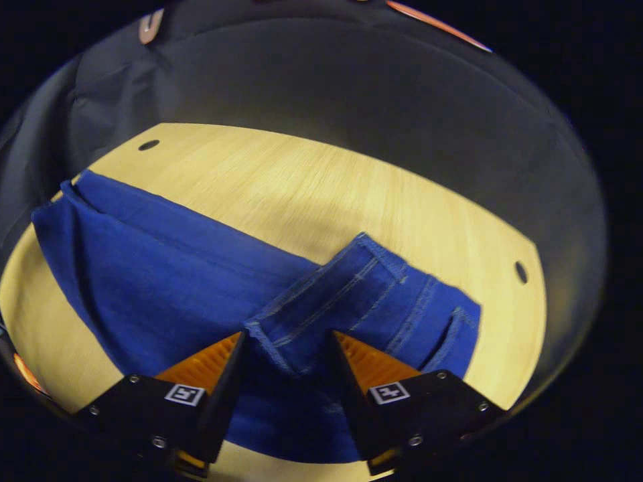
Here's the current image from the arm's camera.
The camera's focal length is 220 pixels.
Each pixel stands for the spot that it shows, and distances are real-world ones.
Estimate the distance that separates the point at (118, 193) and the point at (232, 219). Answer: 20.3 centimetres
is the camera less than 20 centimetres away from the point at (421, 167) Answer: no
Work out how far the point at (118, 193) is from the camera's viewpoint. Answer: 20.3 centimetres
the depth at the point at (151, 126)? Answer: 37.5 centimetres
